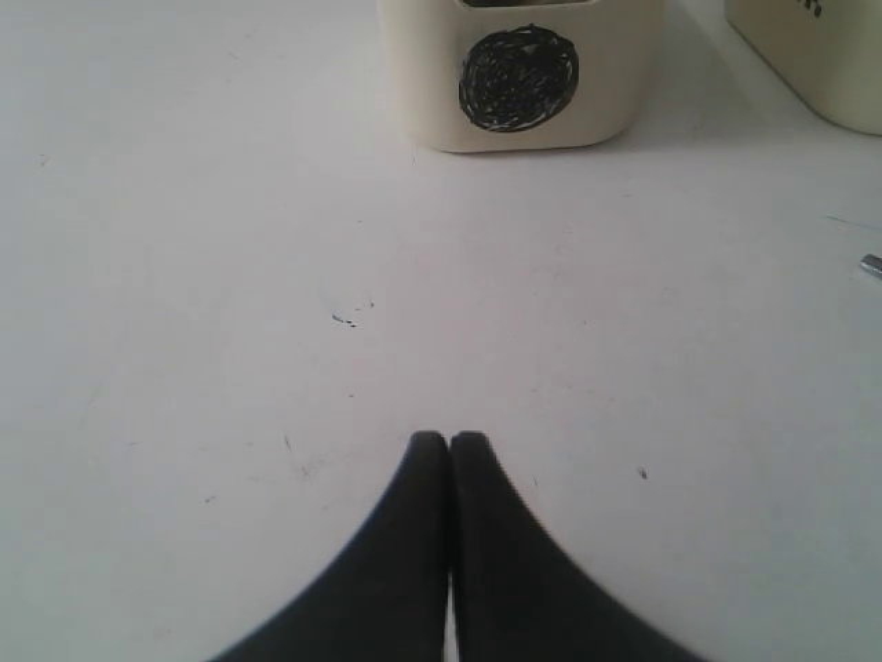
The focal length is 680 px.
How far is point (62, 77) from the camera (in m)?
0.531
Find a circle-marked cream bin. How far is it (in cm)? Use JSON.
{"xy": [528, 75], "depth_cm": 38.2}
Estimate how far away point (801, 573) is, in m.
0.227
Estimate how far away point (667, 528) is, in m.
0.240
